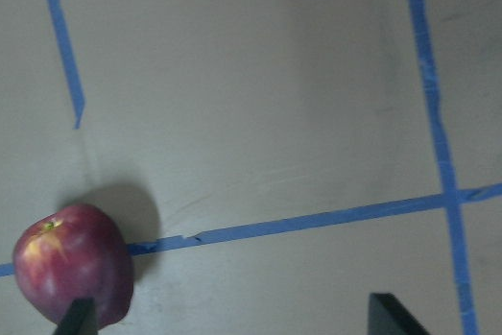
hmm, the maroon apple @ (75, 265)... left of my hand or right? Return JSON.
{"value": "left"}
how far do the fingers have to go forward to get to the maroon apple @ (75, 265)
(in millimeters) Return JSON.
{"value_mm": 124}
